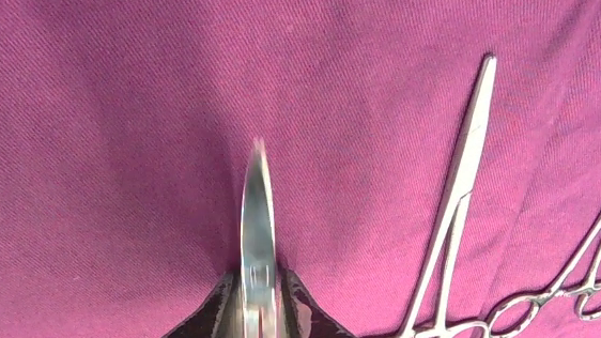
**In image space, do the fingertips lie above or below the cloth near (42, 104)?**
Below.

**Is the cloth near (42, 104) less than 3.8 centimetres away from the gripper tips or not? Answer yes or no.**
No.

